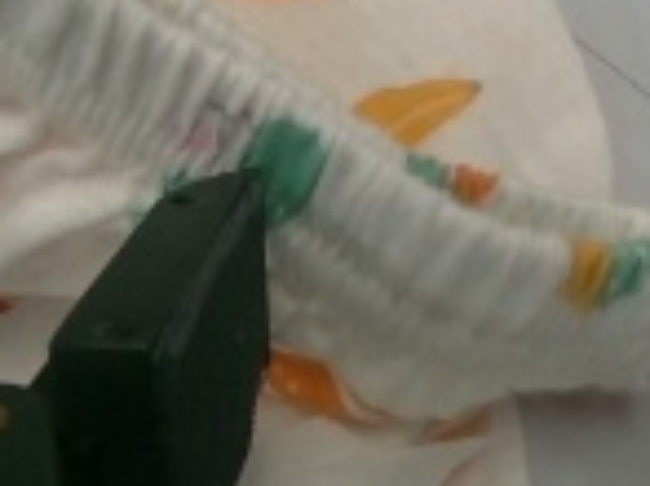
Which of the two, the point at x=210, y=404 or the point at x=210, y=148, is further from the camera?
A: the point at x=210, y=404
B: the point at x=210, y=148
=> B
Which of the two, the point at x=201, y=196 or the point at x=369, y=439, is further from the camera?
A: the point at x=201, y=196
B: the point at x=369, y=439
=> B
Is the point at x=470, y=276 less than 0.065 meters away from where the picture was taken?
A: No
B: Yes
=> A
